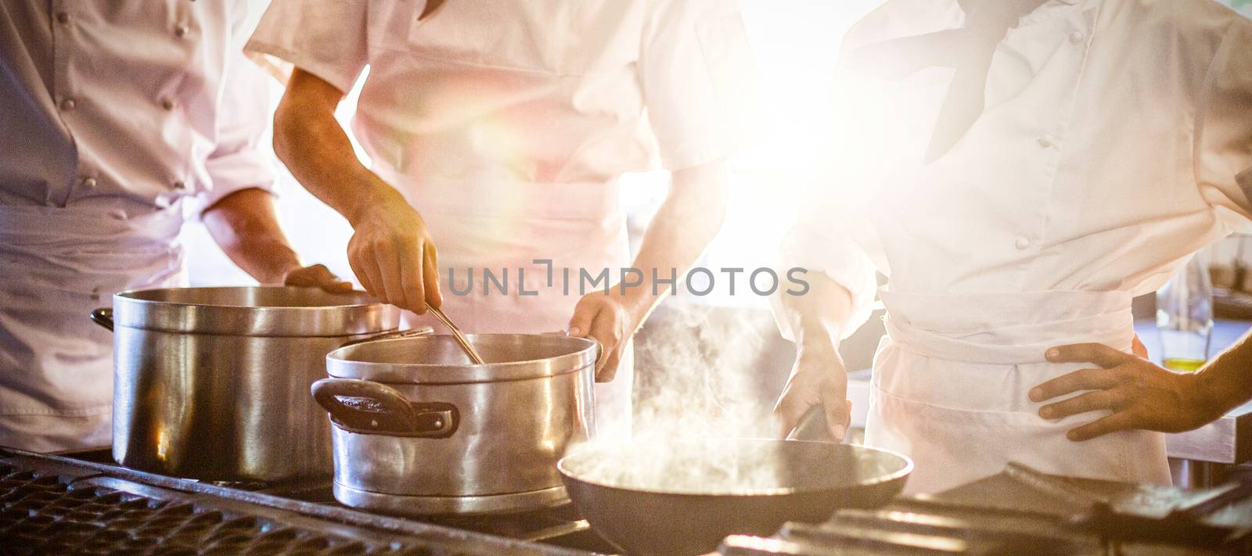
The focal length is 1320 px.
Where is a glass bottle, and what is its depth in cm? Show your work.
Position in the image: (1186, 317)
Edge pixels: (1181, 371), (1192, 257)
Size in the image = √((1192 − 1181)² + (371 − 257)²) = 115 px
True size ≈ 20.0 cm
Distance = focal length × true size ÷ size in the image = 1320 × 20.0 ÷ 115 = 229.6 cm
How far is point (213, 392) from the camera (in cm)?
119.7
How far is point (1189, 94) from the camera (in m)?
1.38
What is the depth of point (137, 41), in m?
1.67
